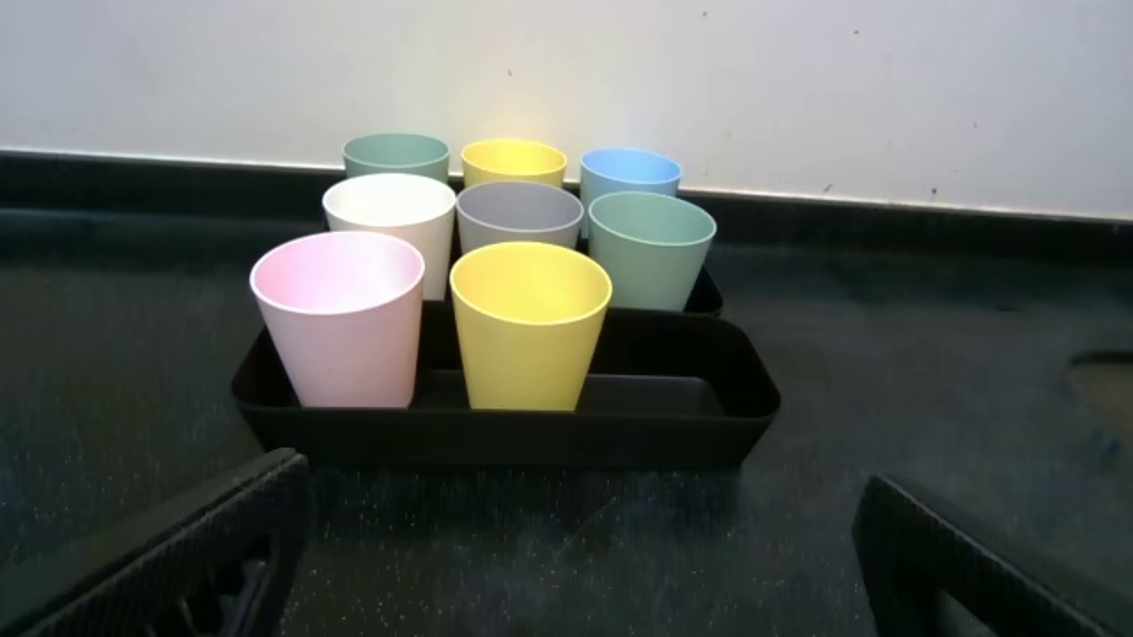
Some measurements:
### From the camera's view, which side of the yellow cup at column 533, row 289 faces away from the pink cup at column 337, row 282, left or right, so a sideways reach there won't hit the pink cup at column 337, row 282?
right

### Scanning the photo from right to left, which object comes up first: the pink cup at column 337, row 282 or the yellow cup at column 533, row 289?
the yellow cup

